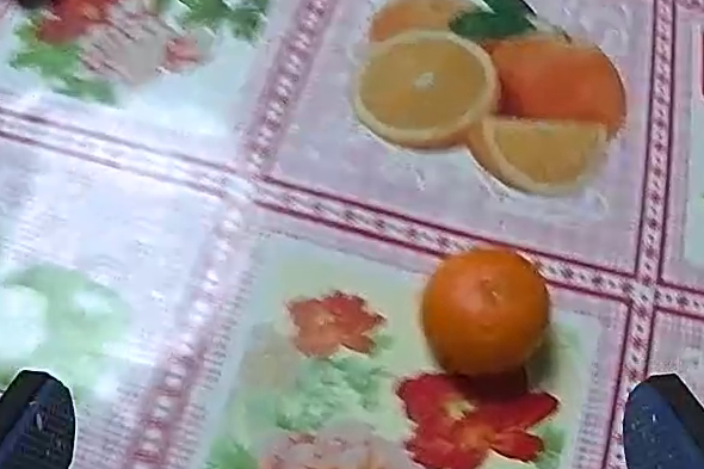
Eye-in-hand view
(1) Would the orange at pixel 488,300 turn out narrow enough for fingers spreading to 57 millimetres? Reply YES or NO.
Solution: YES
(2) The camera is staying still. Which way should the orange at pixel 488,300 move so it's centred from side to side in the photo?
Solution: Left
